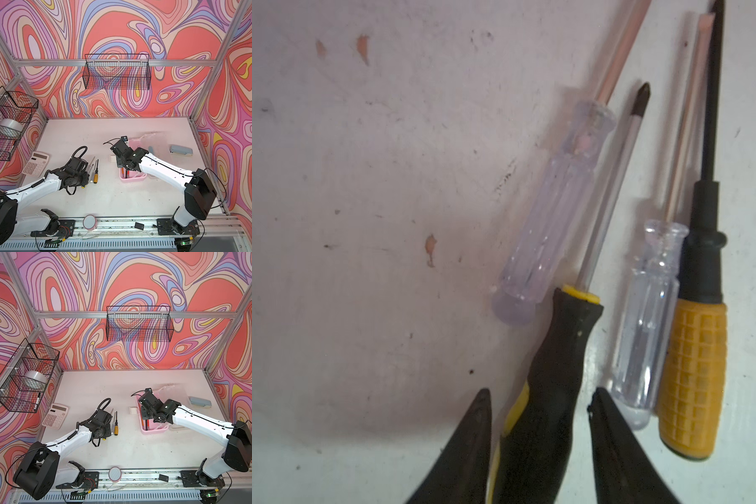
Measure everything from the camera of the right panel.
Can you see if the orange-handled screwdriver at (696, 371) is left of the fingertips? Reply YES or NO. NO
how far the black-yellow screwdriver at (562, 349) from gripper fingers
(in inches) 0.8
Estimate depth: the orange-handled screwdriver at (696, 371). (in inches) 4.0
